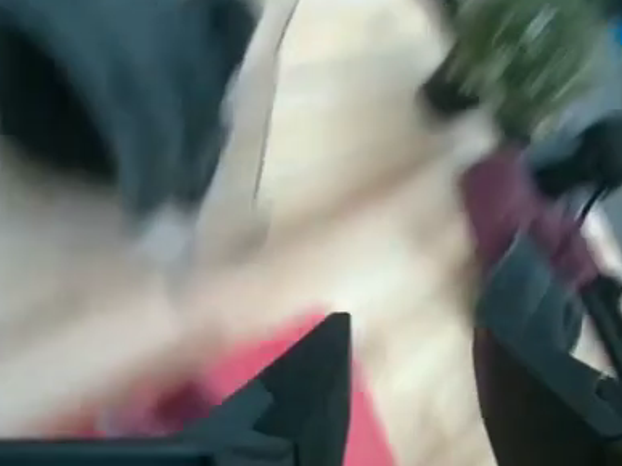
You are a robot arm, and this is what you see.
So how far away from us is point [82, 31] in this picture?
About 9.2 in.
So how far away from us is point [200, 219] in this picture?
About 17.2 in.
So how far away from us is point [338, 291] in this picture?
About 19.4 in.
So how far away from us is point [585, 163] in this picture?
About 26.0 in.
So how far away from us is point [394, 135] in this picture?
About 23.8 in.
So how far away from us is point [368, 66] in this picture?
About 24.2 in.
